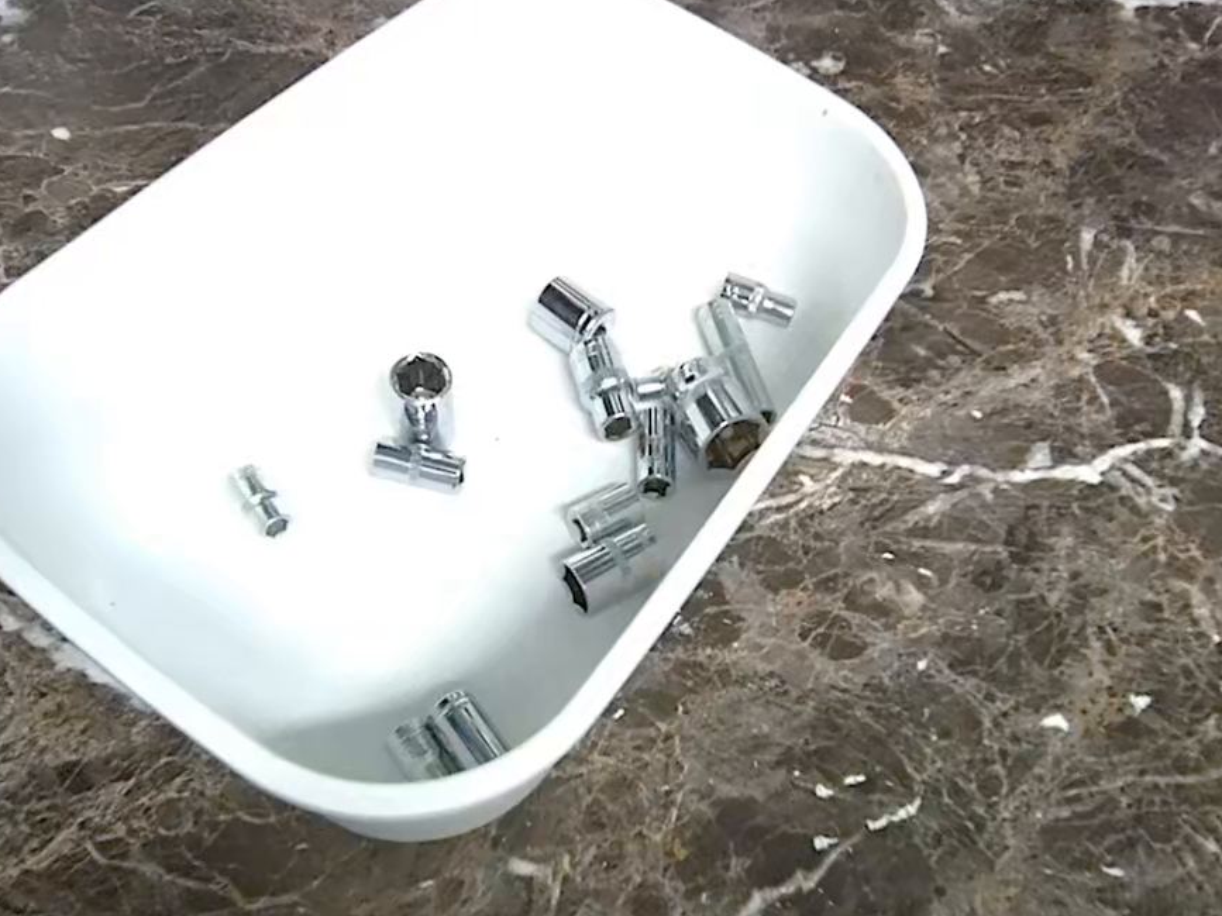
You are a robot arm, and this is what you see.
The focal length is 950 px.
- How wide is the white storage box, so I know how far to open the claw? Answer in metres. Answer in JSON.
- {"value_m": 0.166}
